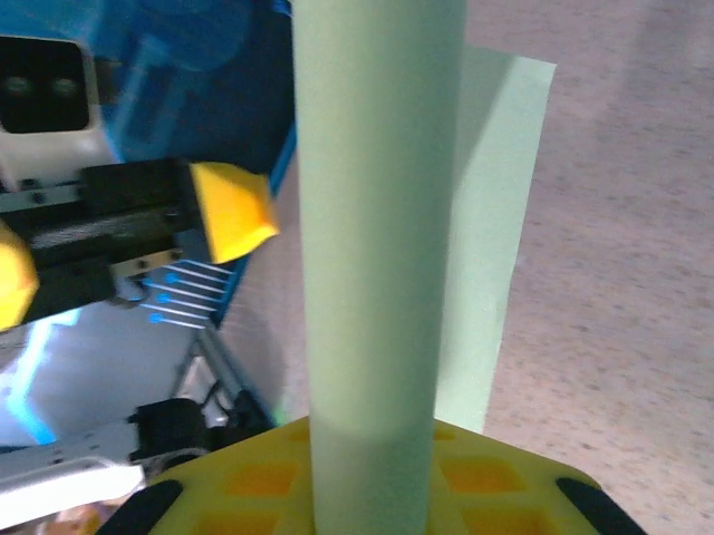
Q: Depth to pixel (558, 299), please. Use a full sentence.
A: The distance between the camera and pixel (558, 299) comes out to 0.310 metres.
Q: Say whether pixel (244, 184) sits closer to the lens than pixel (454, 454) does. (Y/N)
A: N
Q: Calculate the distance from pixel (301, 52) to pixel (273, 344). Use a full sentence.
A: The estimated distance from pixel (273, 344) to pixel (301, 52) is 0.571 metres.
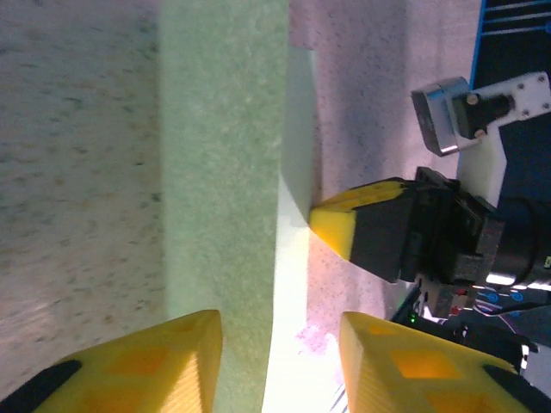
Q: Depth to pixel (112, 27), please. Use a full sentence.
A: The distance between the camera and pixel (112, 27) comes out to 0.113 metres.
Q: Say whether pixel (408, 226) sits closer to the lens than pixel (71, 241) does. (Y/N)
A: N
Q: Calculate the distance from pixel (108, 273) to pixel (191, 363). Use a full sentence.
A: The estimated distance from pixel (191, 363) to pixel (108, 273) is 0.078 metres.
